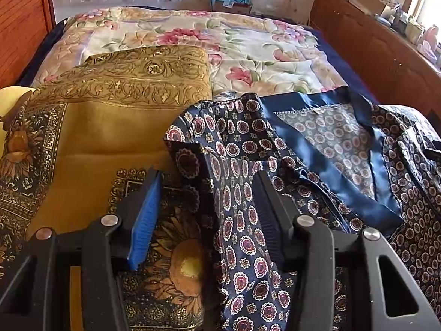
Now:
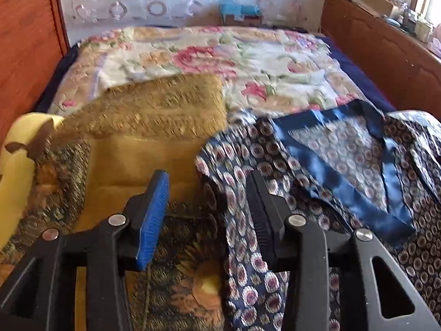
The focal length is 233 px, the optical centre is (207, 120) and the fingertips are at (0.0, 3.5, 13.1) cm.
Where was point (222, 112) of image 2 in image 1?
[207, 84]
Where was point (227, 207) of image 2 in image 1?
[210, 182]
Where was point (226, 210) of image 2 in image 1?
[210, 186]
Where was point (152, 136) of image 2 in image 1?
[132, 102]
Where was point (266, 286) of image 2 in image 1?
[255, 272]
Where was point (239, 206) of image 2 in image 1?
[223, 181]
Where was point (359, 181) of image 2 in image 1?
[346, 167]
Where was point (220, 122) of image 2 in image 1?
[204, 93]
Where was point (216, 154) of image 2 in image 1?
[195, 123]
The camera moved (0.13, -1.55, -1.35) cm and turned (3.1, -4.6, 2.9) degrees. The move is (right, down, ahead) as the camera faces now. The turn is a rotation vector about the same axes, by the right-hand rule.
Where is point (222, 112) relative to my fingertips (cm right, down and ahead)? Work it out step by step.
In image 1: (207, 84)
Lens distortion: small
With the camera's turn undone = (207, 84) rotated by (-3.1, 4.6, -2.9) degrees = (224, 96)
Shift in y = 96 - 112 = -16 px
Pixels from centre = 96 - 120 = -24 px
Depth = (focal length * move down - pixels from centre * move ahead) / shift = (233 * (-1.55) - (-24) * (-1.35)) / (-16) = (-361.15 - 32.4) / (-16) = -393.55 / (-16) = 24.6 cm
Right of the camera = (x - centre x) * depth / focal length = (222 - 207) * 24.6 / 233 = 1.6 cm
Down from the camera = (y - centre y) * depth / focal length = (112 - 120) * 24.6 / 233 = -0.8 cm
Offset = (right, down, depth) - fingertips = (1.6, -0.8, 24.6) - (0.0, 3.5, 13.1) = (1.6, -4.3, 11.5) cm
Between the fingers? no
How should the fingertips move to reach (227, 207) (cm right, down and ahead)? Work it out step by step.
In image 1: (210, 182)
Lens distortion: too large to triangulate
Depth ≈ 14.3 cm
Right of the camera ≈ 1.3 cm
Down from the camera ≈ 5.6 cm
Offset = (right, down, depth) - fingertips = (1.3, 5.6, 14.3) - (0.0, 3.5, 13.1) = (1.3, 2.1, 1.2) cm
Between the fingers? no
